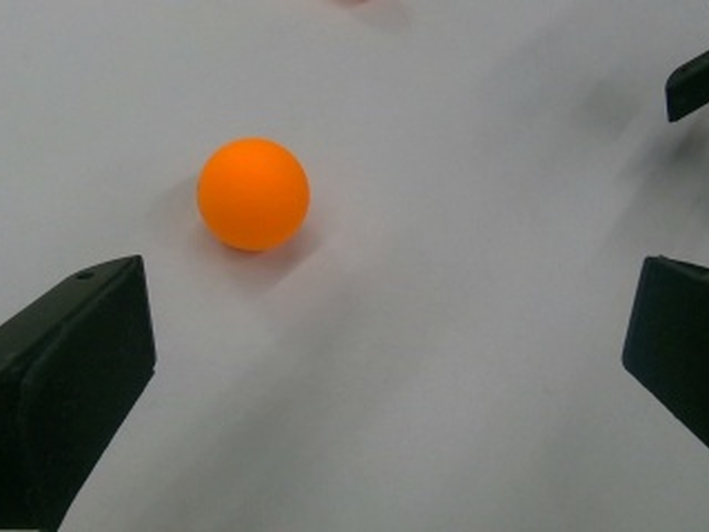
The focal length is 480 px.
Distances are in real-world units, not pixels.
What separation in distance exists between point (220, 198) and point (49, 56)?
135 mm

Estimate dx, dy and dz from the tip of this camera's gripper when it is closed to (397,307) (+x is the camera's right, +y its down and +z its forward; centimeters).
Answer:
(1.0, 0.9, 7.1)

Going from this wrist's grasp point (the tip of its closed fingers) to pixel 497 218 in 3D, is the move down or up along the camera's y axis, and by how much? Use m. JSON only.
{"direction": "up", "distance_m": 0.028}

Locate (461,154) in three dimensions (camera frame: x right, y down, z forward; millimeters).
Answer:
(52, -55, 236)

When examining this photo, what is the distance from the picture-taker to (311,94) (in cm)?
23.6

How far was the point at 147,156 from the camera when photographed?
197 mm

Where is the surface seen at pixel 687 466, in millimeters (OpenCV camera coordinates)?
(117, 70, 172)

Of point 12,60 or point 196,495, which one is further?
point 12,60

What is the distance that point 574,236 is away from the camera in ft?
0.73

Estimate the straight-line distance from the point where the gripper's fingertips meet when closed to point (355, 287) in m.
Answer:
0.07

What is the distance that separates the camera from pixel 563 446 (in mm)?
167

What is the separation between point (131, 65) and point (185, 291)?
12.6cm

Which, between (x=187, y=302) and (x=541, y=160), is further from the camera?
(x=541, y=160)

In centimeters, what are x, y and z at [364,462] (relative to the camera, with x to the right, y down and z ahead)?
(0.3, 6.2, 15.2)

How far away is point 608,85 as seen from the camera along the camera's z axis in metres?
0.29

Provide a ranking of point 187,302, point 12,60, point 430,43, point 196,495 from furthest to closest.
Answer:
point 430,43
point 12,60
point 187,302
point 196,495

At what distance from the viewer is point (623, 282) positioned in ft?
0.69

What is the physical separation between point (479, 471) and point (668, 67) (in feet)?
0.96

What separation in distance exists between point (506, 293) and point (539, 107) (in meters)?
0.13

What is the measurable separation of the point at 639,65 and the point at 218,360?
0.31 m

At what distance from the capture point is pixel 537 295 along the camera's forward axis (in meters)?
0.20

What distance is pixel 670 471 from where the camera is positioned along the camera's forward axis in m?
0.17

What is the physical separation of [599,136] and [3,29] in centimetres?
30.6

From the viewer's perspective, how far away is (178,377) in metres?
0.15

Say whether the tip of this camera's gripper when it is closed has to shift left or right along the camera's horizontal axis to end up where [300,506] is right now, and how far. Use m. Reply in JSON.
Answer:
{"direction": "left", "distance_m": 0.022}

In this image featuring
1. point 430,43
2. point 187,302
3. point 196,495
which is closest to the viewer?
point 196,495

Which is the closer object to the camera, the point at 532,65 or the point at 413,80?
the point at 413,80
